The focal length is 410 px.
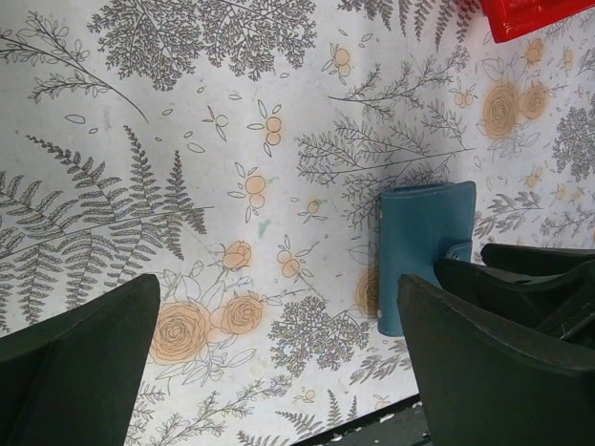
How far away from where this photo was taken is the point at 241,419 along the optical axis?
27.5cm

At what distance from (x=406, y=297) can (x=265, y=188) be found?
12.9 cm

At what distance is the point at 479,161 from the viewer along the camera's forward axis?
32.8 centimetres

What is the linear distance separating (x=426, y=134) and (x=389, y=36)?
73mm

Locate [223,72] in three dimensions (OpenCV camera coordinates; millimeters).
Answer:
(-40, -81, 220)

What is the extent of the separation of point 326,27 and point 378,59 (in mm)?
43

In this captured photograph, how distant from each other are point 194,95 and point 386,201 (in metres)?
0.14

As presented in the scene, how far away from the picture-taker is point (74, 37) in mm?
185

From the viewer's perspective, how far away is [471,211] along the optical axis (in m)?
0.30

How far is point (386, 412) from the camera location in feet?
1.12

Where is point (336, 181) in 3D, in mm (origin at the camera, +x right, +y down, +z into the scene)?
(25, -27, 269)

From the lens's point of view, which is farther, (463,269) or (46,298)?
(463,269)

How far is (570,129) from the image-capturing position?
37.4 centimetres

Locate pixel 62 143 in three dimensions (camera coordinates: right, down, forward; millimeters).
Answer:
(-113, -38, 192)

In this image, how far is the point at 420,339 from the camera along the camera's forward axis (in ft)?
0.41

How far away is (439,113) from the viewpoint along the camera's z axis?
298mm

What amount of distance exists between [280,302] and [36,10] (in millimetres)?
201

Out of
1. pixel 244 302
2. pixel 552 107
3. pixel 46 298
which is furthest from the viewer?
pixel 552 107

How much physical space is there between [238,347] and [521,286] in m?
0.17

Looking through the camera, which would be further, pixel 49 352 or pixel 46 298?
pixel 46 298

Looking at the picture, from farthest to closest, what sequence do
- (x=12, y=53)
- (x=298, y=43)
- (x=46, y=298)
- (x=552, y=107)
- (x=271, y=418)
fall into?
(x=552, y=107) → (x=271, y=418) → (x=298, y=43) → (x=46, y=298) → (x=12, y=53)

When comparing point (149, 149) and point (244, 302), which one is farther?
point (244, 302)

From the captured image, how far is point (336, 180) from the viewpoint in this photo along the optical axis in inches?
10.60
